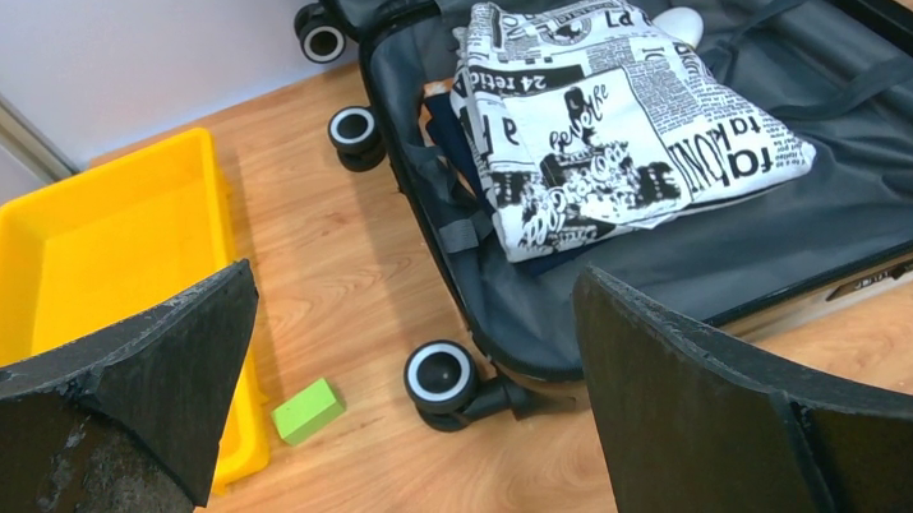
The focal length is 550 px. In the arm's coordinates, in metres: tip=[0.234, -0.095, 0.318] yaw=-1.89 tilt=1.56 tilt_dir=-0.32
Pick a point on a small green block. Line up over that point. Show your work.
Small green block: at (312, 407)
Spot straight below the gripper: (509, 501)
Gap right in the picture ≈ -0.145 m
Gap up in the picture ≈ 0.067 m
Picture right, in the arm's axes = (cos(yaw), sin(yaw)) = (cos(-1.89), sin(-1.89)) = (-0.314, -0.949)
Picture up, in the arm's axes = (-sin(yaw), cos(yaw)) = (0.949, -0.314)
Move = gap right × picture right + gap up × picture up = -0.145 × (-0.314, -0.949) + 0.067 × (0.949, -0.314) = (0.109, 0.117) m
New position = tip + move = (0.234, -0.095) + (0.109, 0.117) = (0.343, 0.022) m
Length of the move = √(0.109² + 0.117²) = 0.160 m
Lined up before the move (within 0.02 m)? 0.160 ≥ 0.02, so no
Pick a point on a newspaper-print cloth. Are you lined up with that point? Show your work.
Newspaper-print cloth: at (617, 143)
Spot straight below the gripper: (509, 501)
Gap right in the picture ≈ 0.115 m
Gap up in the picture ≈ 0.230 m
Picture right, in the arm's axes = (cos(yaw), sin(yaw)) = (cos(-1.89), sin(-1.89)) = (-0.314, -0.949)
Picture up, in the arm's axes = (-sin(yaw), cos(yaw)) = (0.949, -0.314)
Move = gap right × picture right + gap up × picture up = 0.115 × (-0.314, -0.949) + 0.230 × (0.949, -0.314) = (0.182, -0.181) m
New position = tip + move = (0.234, -0.095) + (0.182, -0.181) = (0.416, -0.276) m
Length of the move = √(0.182² + (-0.181)²) = 0.257 m
Lined up (within 0.02 m)? 0.257 ≥ 0.02, so no
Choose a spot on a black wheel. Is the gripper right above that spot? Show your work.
Black wheel: at (362, 162)
Spot straight below the gripper: (509, 501)
Gap right in the picture ≈ -0.122 m
Gap up in the picture ≈ 0.324 m
Picture right, in the arm's axes = (cos(yaw), sin(yaw)) = (cos(-1.89), sin(-1.89)) = (-0.314, -0.949)
Picture up, in the arm's axes = (-sin(yaw), cos(yaw)) = (0.949, -0.314)
Move = gap right × picture right + gap up × picture up = -0.122 × (-0.314, -0.949) + 0.324 × (0.949, -0.314) = (0.346, 0.014) m
New position = tip + move = (0.234, -0.095) + (0.346, 0.014) = (0.580, -0.081) m
Length of the move = √(0.346² + 0.014²) = 0.346 m
Lined up (within 0.02 m)? 0.346 ≥ 0.02, so no
